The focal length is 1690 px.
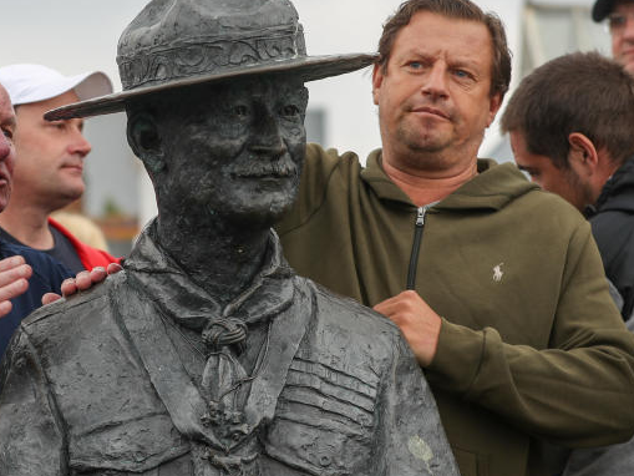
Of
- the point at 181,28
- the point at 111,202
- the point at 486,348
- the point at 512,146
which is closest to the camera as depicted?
the point at 181,28

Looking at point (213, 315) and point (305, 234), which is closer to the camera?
point (213, 315)

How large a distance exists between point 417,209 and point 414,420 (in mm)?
1021

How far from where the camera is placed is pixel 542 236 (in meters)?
4.56

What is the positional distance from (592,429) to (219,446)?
4.03ft

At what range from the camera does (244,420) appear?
11.5 feet

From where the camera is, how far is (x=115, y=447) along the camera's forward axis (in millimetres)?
3485

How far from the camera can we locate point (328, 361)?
3.63 meters

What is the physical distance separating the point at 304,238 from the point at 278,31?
1.09 metres

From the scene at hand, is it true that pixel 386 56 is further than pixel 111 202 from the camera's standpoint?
No

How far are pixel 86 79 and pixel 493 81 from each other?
1.67 m

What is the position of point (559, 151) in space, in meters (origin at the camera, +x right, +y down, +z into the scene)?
(0.78, -0.28, 5.51)

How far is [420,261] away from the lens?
4.48 m

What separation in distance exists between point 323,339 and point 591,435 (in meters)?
1.00

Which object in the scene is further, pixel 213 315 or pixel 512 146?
pixel 512 146

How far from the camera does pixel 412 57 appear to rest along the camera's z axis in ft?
15.6

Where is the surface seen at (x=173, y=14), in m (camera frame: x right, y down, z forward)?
(-0.30, -0.46, 3.51)

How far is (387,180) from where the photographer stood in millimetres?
4618

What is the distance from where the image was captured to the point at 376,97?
5.00 m

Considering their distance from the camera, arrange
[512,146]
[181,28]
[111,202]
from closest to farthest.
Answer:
[181,28]
[512,146]
[111,202]

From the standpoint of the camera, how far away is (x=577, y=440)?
4339 mm

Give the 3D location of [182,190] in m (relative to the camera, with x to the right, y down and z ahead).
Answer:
(-0.28, -0.10, 3.55)

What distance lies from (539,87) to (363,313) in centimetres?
194
